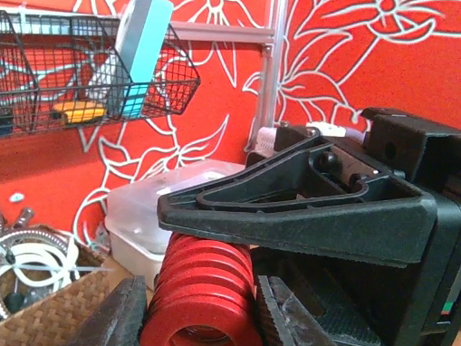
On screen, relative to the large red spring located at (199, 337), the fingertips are higher.
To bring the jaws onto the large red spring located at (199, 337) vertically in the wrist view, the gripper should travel 0.7 cm down.
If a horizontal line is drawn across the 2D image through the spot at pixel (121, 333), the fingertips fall above it.
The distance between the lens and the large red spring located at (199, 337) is 9.1 cm.
